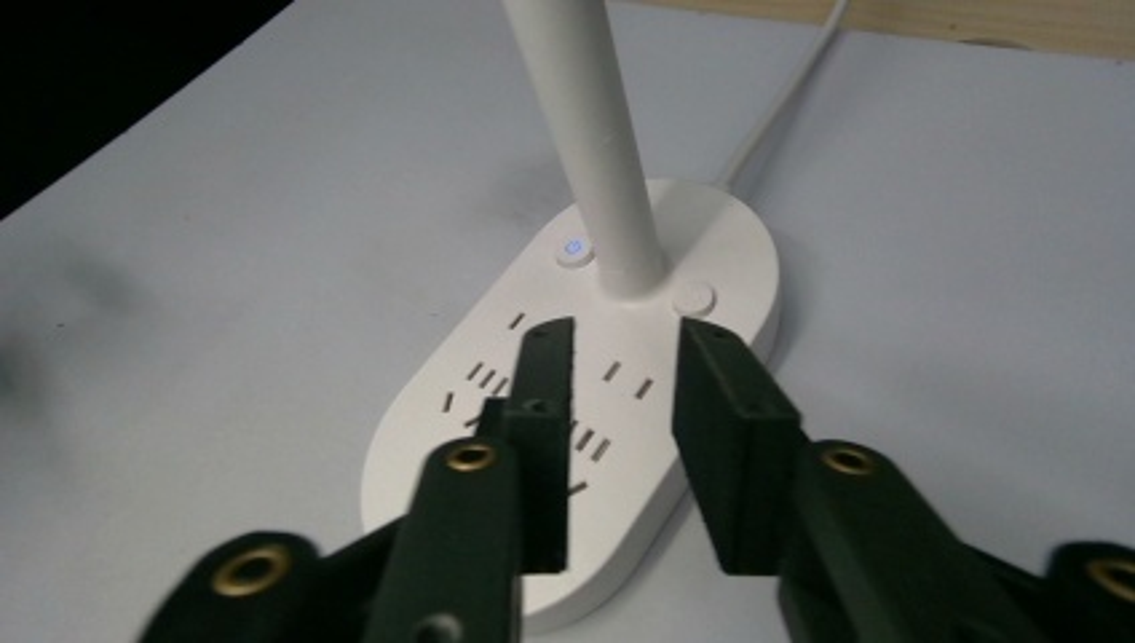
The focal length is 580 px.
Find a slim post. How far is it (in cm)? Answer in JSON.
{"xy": [590, 132], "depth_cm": 14.9}
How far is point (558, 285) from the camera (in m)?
0.22
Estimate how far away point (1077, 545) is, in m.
0.06
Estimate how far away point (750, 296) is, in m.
0.20
